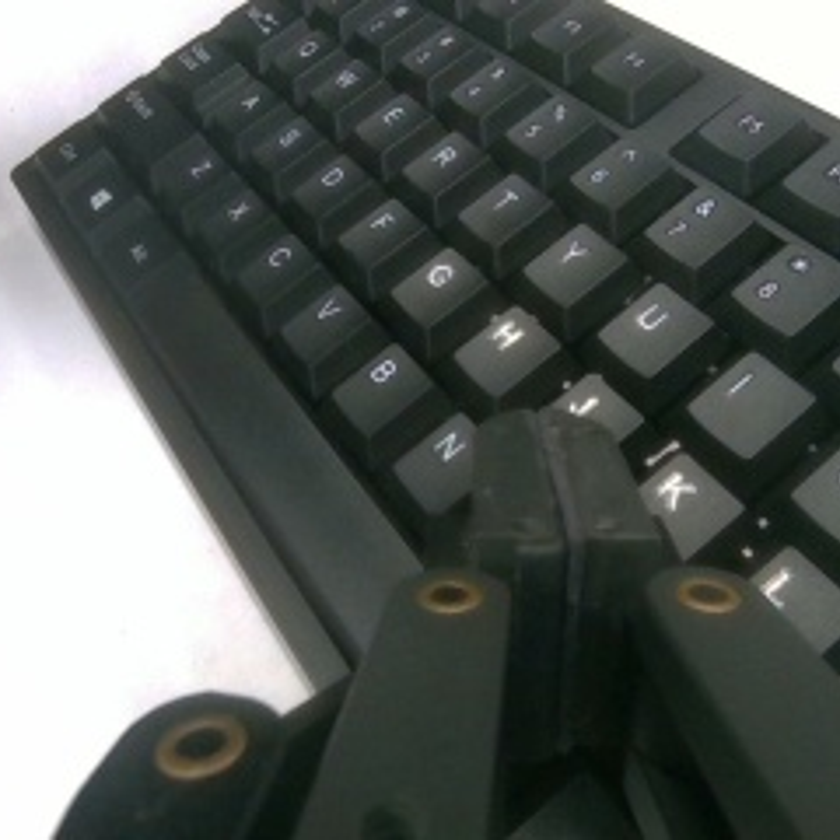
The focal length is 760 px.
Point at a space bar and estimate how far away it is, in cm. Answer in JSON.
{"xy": [341, 551], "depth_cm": 11.6}
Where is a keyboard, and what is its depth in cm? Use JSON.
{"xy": [428, 215], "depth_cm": 14.6}
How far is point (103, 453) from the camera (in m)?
0.159
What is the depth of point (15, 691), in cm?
13.7
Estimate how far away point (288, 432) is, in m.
0.129
